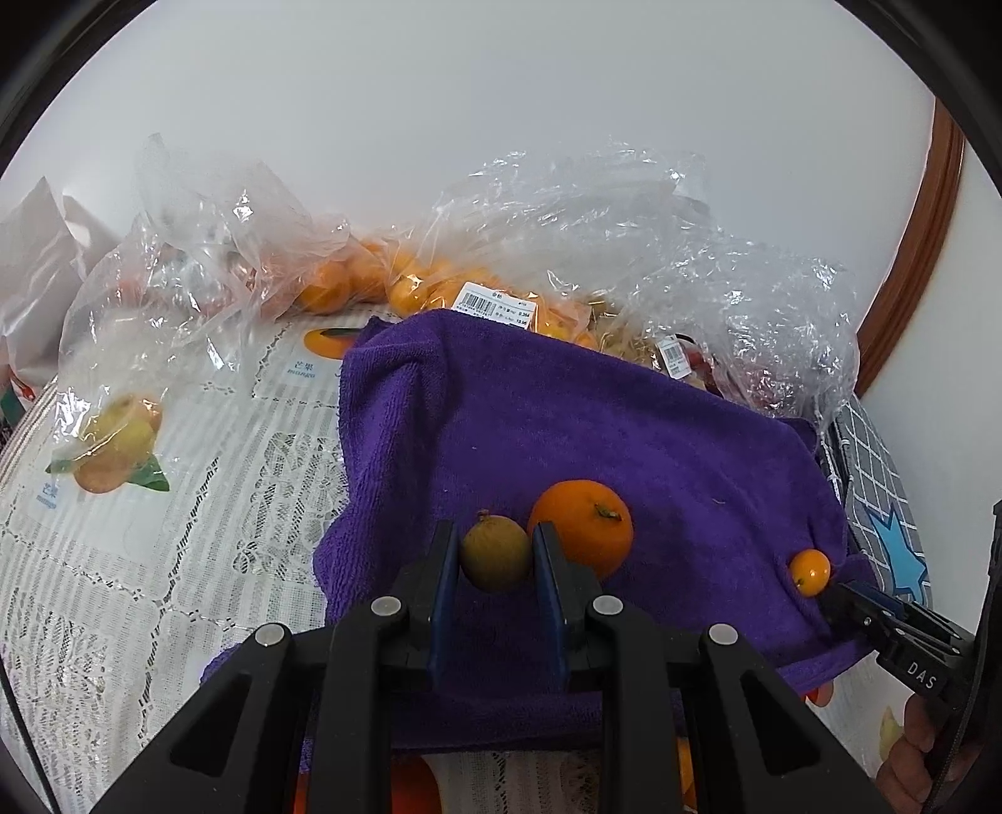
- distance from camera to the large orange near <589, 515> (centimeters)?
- Close to 13.5 cm.
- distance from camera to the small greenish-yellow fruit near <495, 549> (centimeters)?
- Close to 10.7 cm.
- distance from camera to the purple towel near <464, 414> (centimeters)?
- Close to 20.7 cm.
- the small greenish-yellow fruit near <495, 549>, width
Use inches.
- Best guess: 0.9 in.
